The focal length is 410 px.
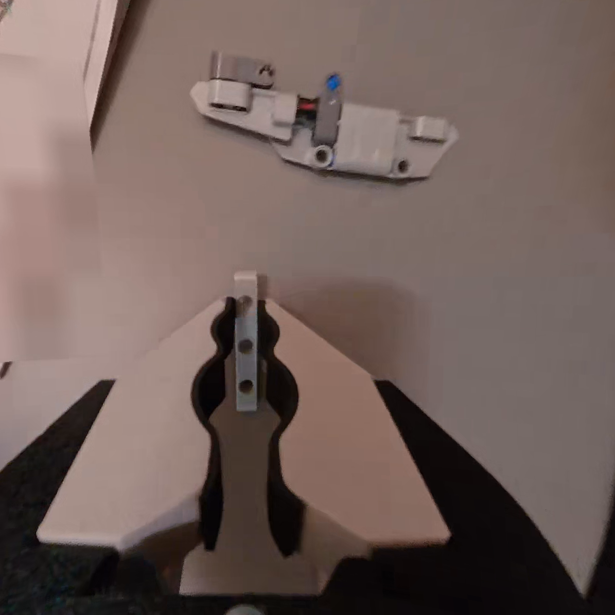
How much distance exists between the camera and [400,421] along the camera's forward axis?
8.8 cm

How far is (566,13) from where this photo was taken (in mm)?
204

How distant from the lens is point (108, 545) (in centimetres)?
5.6

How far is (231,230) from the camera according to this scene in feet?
0.542

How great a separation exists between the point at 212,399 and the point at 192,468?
29 mm

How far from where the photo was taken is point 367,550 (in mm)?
62

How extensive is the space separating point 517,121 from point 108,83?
6.57 inches

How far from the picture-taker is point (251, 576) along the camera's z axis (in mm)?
159

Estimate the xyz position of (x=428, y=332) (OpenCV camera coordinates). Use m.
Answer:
(0.049, 0.012, 0.183)

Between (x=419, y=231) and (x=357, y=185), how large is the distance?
32mm

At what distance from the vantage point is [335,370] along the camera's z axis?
0.102 meters

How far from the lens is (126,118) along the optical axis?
0.516ft

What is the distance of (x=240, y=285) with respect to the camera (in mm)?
154

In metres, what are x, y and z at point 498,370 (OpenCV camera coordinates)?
(0.080, 0.029, 0.190)

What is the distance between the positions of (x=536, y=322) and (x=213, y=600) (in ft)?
0.605

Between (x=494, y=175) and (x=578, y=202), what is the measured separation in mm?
40

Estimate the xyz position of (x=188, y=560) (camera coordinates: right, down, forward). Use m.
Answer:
(-0.048, 0.102, 0.153)
